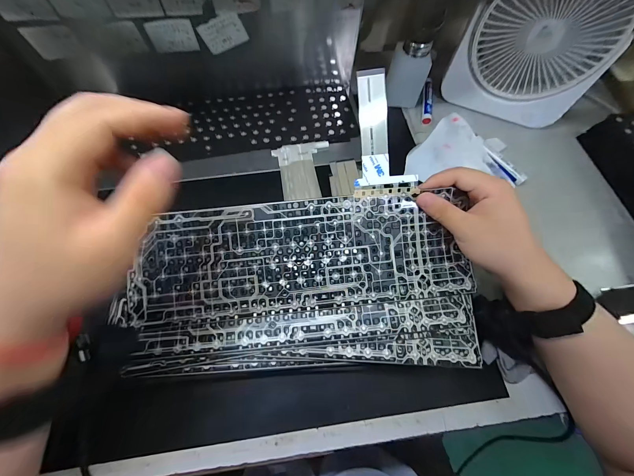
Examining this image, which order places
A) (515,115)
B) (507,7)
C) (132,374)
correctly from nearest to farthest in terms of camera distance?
1. (132,374)
2. (507,7)
3. (515,115)

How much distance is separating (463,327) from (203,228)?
292mm

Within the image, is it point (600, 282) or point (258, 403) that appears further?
point (600, 282)

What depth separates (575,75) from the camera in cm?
37.1

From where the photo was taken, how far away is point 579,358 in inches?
11.01

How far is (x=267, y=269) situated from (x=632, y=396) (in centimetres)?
37.6

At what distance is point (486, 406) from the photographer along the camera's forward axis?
0.289m

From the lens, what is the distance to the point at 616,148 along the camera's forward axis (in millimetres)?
402

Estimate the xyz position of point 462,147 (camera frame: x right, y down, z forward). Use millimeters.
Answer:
(224, -139, 411)

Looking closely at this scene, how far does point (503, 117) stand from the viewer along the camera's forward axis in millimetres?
453

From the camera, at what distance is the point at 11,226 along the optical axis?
0.122 m

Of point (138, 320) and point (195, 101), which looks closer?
point (138, 320)

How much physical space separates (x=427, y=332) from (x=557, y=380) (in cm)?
15.7

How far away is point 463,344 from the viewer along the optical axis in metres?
0.273

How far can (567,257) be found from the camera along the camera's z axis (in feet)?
1.366

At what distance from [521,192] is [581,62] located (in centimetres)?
19.7

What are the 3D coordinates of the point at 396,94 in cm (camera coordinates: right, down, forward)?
(13.5, -24.2, 45.1)

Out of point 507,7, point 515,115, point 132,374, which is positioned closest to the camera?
point 132,374

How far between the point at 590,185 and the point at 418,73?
1.050ft

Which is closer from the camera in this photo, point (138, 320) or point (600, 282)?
point (138, 320)

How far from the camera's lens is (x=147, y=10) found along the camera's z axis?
34.1cm

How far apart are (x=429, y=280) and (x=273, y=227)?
0.179 meters

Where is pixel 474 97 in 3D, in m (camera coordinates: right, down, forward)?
(0.267, -0.239, 0.452)
